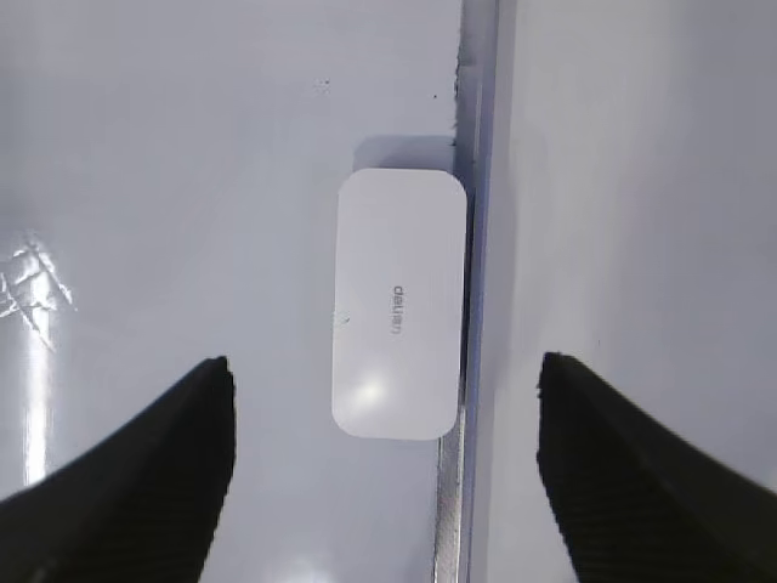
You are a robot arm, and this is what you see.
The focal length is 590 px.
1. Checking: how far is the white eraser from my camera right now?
283 millimetres
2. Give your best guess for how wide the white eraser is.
60 millimetres
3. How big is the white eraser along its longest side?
131 millimetres
